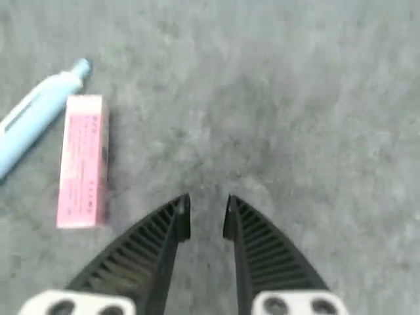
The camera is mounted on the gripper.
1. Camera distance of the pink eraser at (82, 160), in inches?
~5.1 inches
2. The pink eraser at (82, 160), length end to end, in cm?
~6.0 centimeters
